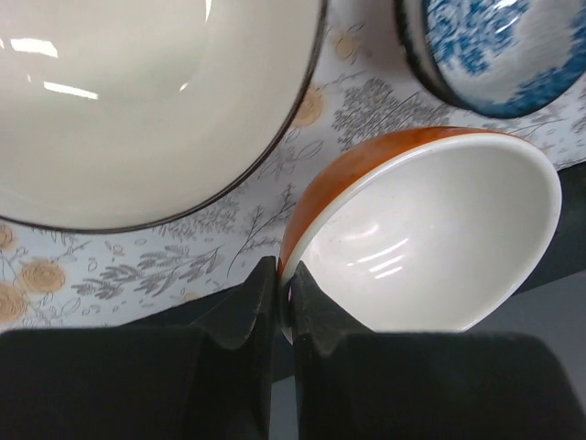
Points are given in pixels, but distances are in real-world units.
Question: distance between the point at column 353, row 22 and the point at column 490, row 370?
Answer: Close to 22.5 cm.

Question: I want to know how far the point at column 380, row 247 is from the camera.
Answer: I'd estimate 18.2 cm.

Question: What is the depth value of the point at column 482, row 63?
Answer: About 20.1 cm from the camera.

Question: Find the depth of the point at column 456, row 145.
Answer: Estimated at 10.7 cm.

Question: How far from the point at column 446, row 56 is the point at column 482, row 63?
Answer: roughly 2.4 cm

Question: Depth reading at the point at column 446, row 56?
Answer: 19.5 cm or so.

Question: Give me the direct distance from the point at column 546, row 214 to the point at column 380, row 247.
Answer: They're about 7.1 cm apart.

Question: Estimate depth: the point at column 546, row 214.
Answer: Around 13.7 cm.

